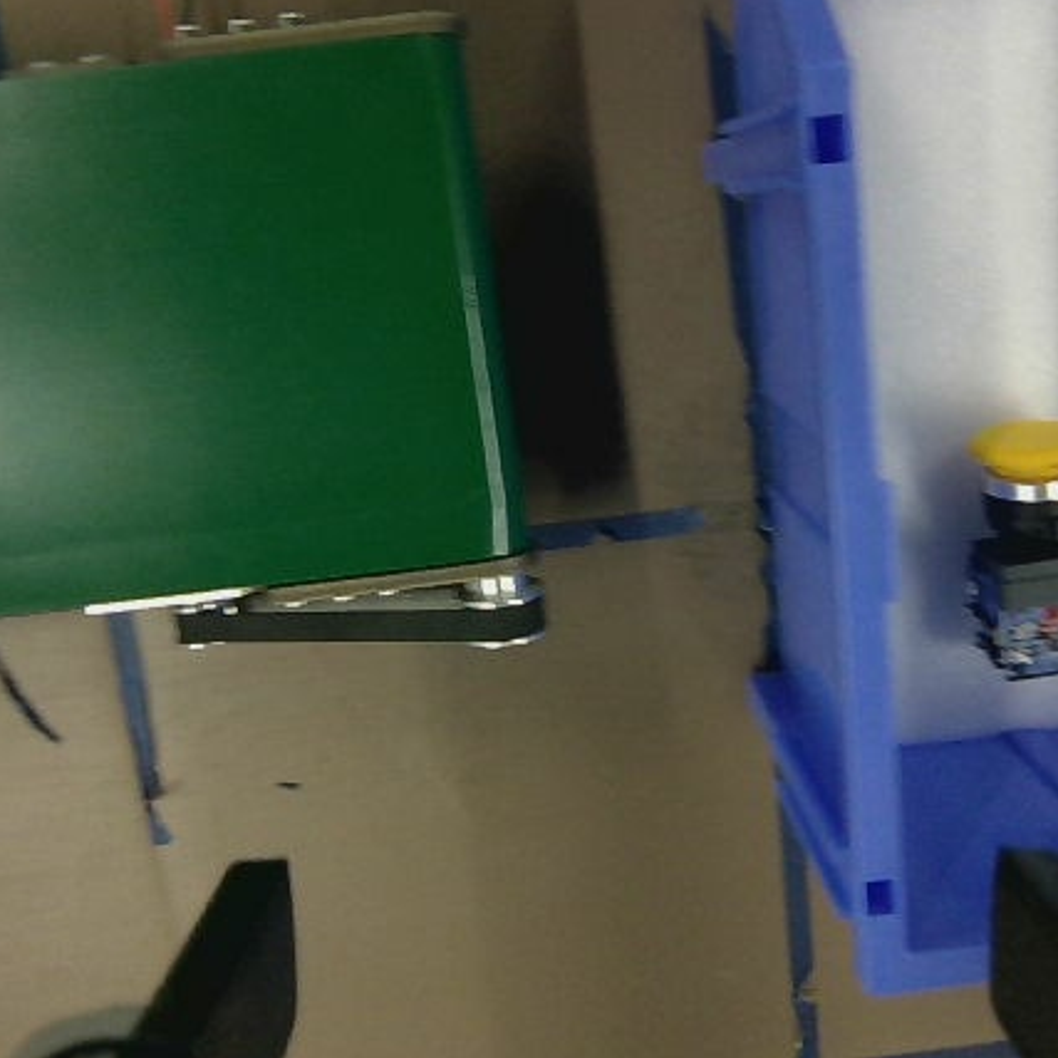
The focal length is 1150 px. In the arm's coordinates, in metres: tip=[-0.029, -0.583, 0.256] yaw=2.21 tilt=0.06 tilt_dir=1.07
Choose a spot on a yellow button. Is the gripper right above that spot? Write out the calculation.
Yellow button: at (1022, 452)
Going straight down, the gripper lands at: (567, 521)
Offset right in the image ≈ 0.140 m
Offset up in the image ≈ 0.031 m
Image right, in the arm's axes = (cos(yaw), sin(yaw)) = (cos(2.21), sin(2.21)) = (-0.597, 0.803)
Image up, in the arm's axes = (-sin(yaw), cos(yaw)) = (-0.803, -0.597)
Move = offset right × image right + offset up × image up = 0.140 × (-0.597, 0.803) + 0.031 × (-0.803, -0.597) = (-0.108, 0.094) m
New position = tip + move = (-0.029, -0.583) + (-0.108, 0.094) = (-0.137, -0.489) m
Length of the move = √((-0.108)² + 0.094²) = 0.143 m
Lined up (within 0.02 m)? 0.143 ≥ 0.02, so no
